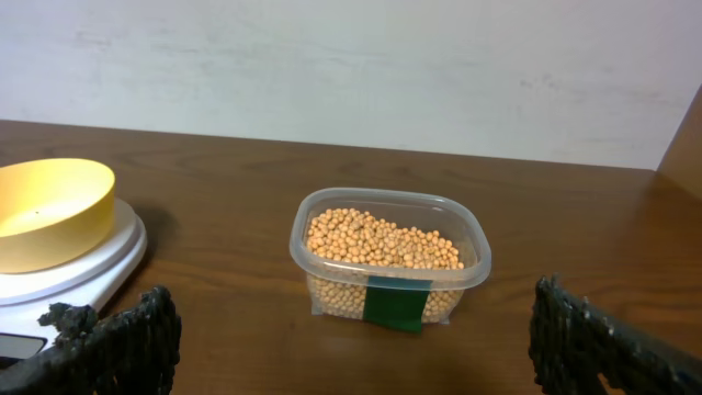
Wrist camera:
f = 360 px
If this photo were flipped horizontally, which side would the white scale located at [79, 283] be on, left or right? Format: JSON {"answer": "right"}
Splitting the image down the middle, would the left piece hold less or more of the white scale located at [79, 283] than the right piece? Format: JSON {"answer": "more"}
